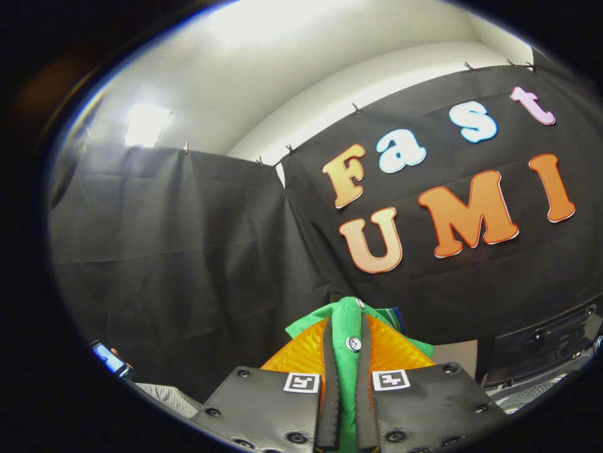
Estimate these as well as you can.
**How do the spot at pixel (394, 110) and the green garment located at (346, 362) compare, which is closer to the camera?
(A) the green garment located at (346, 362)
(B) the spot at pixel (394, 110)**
(A) the green garment located at (346, 362)

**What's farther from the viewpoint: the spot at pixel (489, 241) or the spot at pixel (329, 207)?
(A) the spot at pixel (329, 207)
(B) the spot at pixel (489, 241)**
(A) the spot at pixel (329, 207)

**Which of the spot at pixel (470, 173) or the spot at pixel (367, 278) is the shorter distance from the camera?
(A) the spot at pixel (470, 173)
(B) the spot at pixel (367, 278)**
(A) the spot at pixel (470, 173)

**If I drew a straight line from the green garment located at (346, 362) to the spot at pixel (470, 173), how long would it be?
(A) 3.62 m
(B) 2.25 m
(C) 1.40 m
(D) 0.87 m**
(D) 0.87 m

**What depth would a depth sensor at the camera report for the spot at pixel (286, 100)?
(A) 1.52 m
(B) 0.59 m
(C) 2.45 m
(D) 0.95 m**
(A) 1.52 m

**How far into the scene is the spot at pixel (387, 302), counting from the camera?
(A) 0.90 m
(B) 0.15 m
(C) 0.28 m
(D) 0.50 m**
(A) 0.90 m

